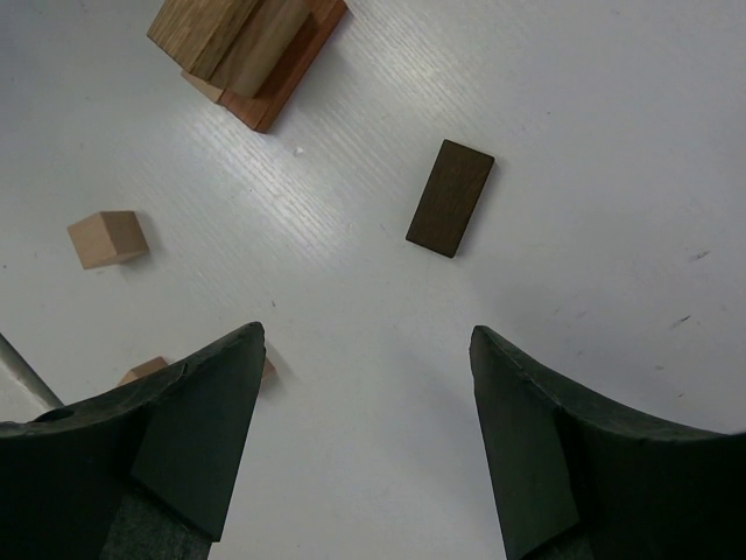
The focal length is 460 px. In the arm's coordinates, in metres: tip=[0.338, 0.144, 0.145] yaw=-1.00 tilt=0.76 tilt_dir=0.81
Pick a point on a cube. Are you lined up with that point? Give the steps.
Cube: at (106, 239)
Spot straight below the gripper: (424, 277)
Offset right in the image ≈ -0.200 m
Offset up in the image ≈ 0.022 m
Image right, in the arm's axes = (cos(yaw), sin(yaw)) = (cos(-1.00), sin(-1.00)) = (0.540, -0.841)
Image up, in the arm's axes = (-sin(yaw), cos(yaw)) = (0.841, 0.540)
Move = offset right * image right + offset up * image up = -0.200 * (0.540, -0.841) + 0.022 * (0.841, 0.540) = (-0.089, 0.180) m
New position = tip + move = (0.338, 0.144) + (-0.089, 0.180) = (0.249, 0.324) m
Length of the move = sqrt((-0.089)^2 + 0.180^2) = 0.201 m
Lined up (within 0.02 m)? 0.201 >= 0.02, so no
